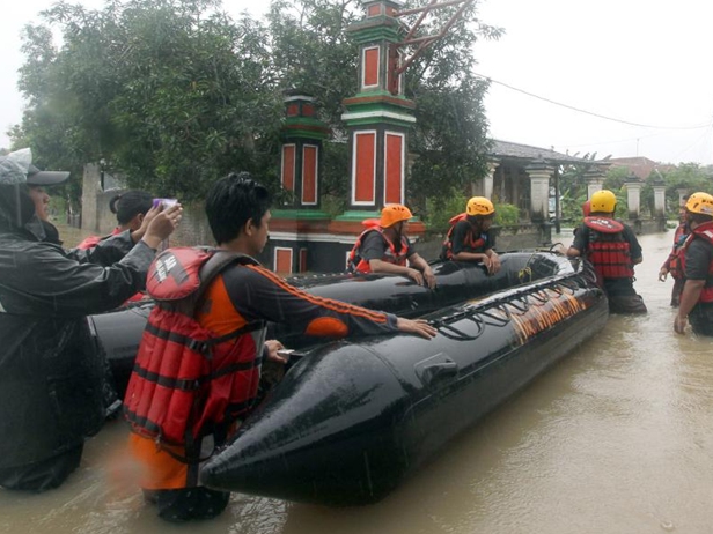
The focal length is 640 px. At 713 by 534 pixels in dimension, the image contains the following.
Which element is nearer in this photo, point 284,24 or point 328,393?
point 328,393

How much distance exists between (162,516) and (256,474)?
0.65m

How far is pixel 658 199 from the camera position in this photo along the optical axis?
2611 centimetres

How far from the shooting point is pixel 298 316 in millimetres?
2437

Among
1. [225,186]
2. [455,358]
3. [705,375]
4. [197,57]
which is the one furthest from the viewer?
[197,57]

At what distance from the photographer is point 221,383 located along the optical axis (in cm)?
243

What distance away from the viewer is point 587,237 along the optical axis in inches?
275

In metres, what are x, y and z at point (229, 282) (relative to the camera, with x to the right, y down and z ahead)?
(-0.46, 0.06, 2.35)

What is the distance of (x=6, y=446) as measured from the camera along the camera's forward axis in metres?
2.75

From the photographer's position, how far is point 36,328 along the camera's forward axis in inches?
106

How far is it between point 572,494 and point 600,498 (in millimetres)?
119

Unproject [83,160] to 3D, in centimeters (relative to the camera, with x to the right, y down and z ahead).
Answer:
(-579, -227, 1388)

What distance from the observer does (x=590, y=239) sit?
275 inches

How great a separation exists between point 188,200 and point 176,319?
9111 millimetres

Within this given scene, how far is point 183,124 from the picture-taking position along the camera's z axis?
9445 millimetres

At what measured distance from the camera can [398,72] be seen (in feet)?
31.4

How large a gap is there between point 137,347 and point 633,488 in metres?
2.63

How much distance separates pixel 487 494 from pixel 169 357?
157cm

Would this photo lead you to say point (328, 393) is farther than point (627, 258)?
No

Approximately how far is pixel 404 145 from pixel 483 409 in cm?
682

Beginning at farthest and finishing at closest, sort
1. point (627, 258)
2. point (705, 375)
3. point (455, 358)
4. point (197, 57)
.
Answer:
point (197, 57)
point (627, 258)
point (705, 375)
point (455, 358)

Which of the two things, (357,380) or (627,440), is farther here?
(627,440)

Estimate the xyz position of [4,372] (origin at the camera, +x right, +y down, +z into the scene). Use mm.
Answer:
(-1441, 434, 2678)
